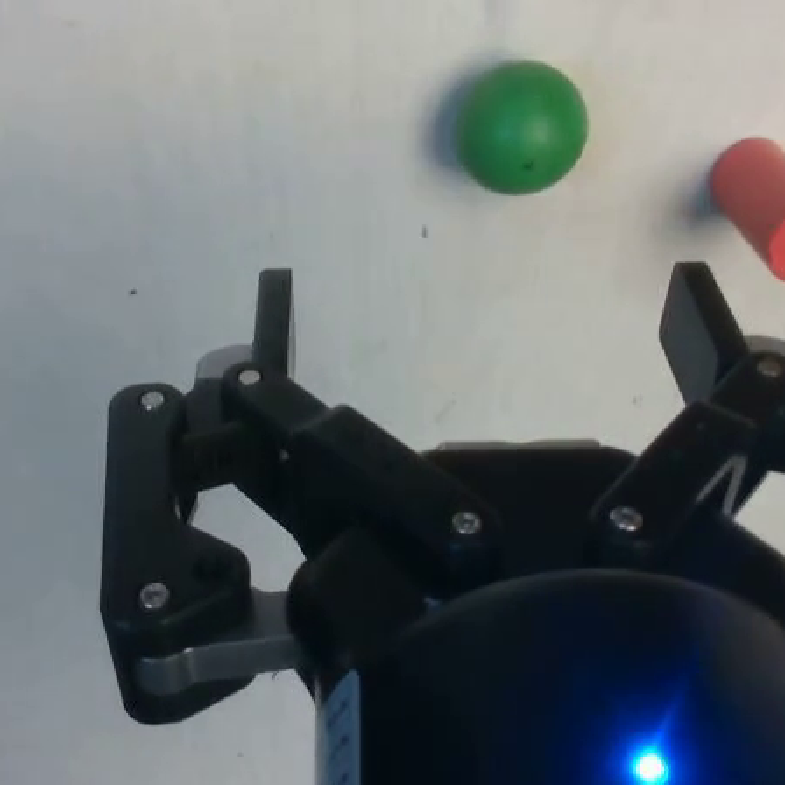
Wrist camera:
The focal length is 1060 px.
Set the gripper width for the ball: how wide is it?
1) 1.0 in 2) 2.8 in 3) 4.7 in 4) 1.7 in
4
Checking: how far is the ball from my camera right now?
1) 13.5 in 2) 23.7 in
1
